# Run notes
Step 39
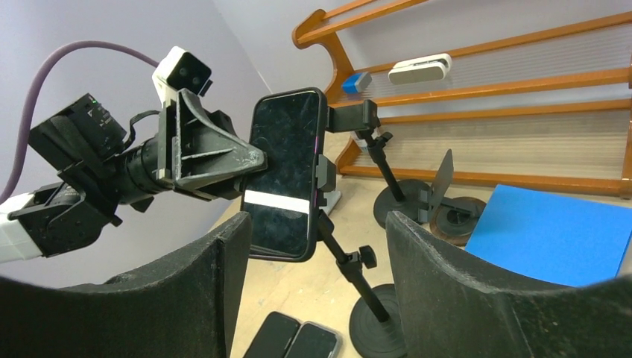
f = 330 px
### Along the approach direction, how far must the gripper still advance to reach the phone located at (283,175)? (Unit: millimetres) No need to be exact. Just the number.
93

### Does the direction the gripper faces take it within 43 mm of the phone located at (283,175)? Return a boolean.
false

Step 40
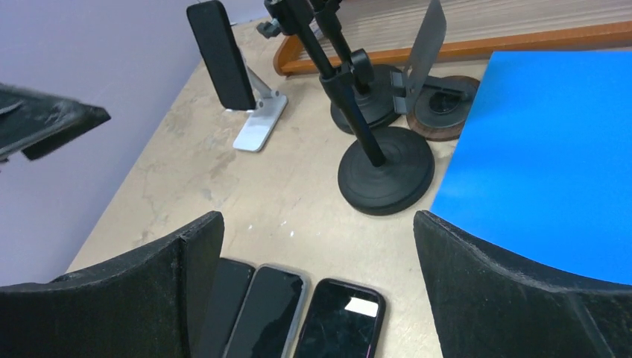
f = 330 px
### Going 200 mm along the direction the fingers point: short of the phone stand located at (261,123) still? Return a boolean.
true

